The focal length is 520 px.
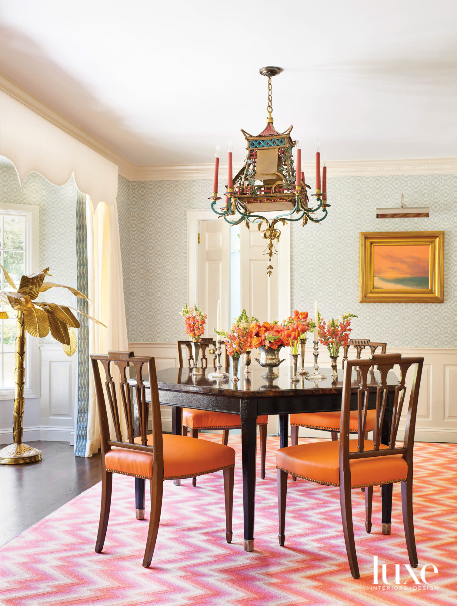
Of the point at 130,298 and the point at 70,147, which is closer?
the point at 70,147

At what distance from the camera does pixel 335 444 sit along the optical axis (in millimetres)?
2775

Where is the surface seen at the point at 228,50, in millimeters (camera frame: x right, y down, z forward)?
(3, -1484, 3074)

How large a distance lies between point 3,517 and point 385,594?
218cm

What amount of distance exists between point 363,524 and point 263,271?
3.05m

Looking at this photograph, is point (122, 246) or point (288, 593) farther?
point (122, 246)

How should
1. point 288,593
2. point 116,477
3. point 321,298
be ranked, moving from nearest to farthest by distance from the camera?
point 288,593 → point 116,477 → point 321,298

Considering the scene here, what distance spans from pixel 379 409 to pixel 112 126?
3.26m

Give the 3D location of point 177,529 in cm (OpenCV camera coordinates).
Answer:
(-29, 127, 293)

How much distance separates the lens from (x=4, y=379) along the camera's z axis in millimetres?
5133

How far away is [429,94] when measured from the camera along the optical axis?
3.72 m

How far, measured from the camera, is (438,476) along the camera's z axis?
13.1 feet

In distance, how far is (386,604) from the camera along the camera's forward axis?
84.8 inches

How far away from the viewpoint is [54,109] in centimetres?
399

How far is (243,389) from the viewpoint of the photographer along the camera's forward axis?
104 inches

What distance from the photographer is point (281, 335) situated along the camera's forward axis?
2949mm

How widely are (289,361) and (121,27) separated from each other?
3531 mm

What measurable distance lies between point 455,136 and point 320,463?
3443 millimetres

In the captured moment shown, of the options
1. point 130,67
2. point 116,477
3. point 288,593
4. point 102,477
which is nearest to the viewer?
point 288,593

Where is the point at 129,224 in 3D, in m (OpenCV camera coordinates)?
(-1.08, -0.85, 5.73)

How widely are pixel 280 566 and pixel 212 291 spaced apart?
3527 mm

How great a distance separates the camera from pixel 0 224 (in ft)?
16.8

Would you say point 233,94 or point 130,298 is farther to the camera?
point 130,298
